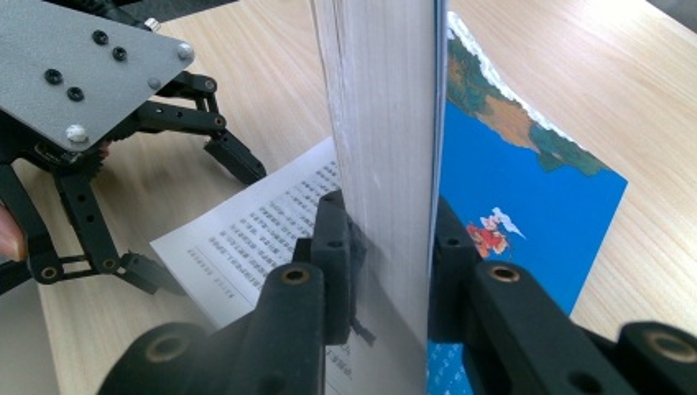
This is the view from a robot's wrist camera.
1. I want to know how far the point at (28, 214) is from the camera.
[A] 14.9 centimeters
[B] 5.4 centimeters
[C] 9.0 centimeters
A
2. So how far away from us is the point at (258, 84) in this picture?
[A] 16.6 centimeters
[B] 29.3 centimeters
B
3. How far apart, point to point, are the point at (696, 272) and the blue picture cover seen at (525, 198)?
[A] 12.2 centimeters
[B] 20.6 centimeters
A
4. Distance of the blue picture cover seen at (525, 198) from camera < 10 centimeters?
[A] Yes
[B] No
B
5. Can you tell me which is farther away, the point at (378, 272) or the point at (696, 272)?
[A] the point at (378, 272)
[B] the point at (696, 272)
B
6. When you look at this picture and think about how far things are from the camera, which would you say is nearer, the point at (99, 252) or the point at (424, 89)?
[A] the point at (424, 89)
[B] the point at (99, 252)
A
